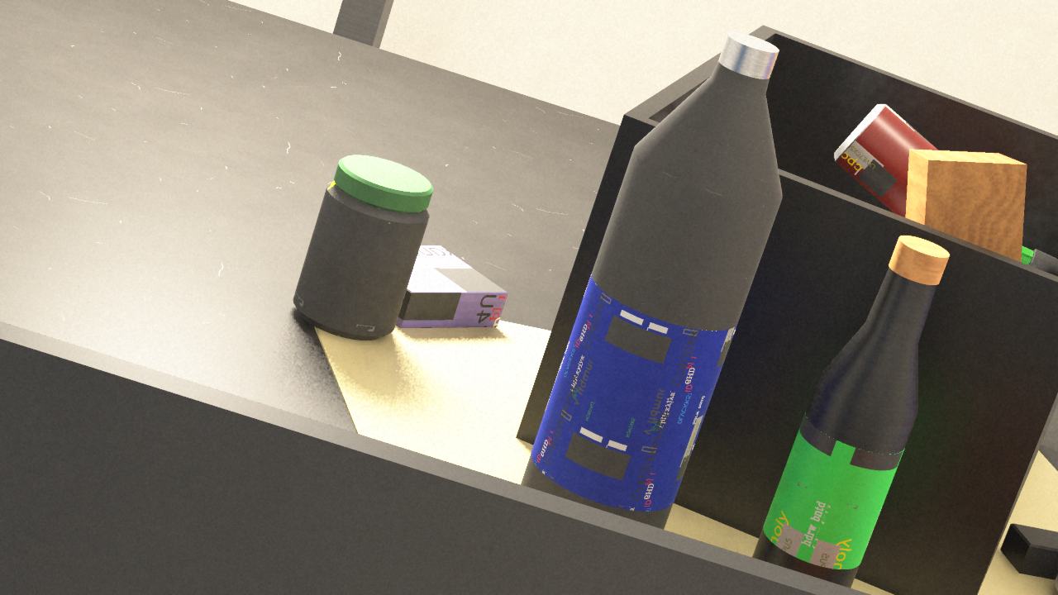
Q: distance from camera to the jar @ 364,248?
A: 1.78 meters.
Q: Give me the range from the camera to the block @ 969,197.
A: 1.66 meters.
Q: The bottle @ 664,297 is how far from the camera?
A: 1.53 meters.
